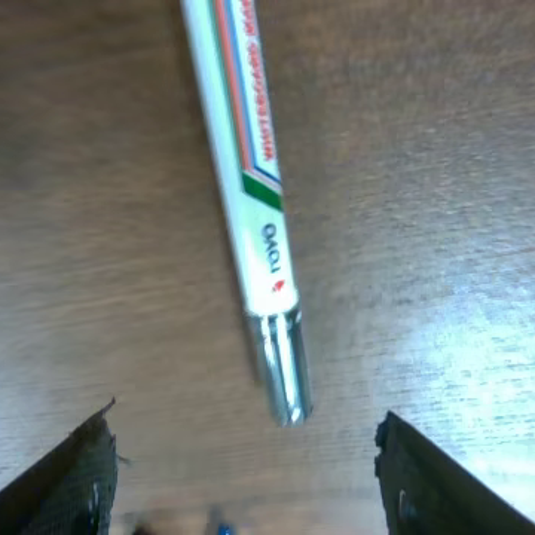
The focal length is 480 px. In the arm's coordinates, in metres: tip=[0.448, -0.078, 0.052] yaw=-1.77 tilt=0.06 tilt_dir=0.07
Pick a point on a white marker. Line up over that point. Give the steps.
White marker: at (275, 335)
Going straight down, the gripper lands at: (252, 326)
Gap right in the image ≈ 0.007 m
Gap up in the image ≈ -0.003 m
Image right, in the arm's axes = (cos(yaw), sin(yaw)) = (cos(-1.77), sin(-1.77)) = (-0.198, -0.980)
Image up, in the arm's axes = (-sin(yaw), cos(yaw)) = (0.980, -0.198)
Move = gap right * image right + gap up * image up = 0.007 * (-0.198, -0.980) + (-0.003) * (0.980, -0.198) = (-0.004, -0.006) m
New position = tip + move = (0.448, -0.078) + (-0.004, -0.006) = (0.444, -0.084) m
Distance to move = sqrt((-0.004)^2 + (-0.006)^2) = 0.007 m
Lined up to begin with (within 0.02 m)? 0.007 < 0.02, so yes
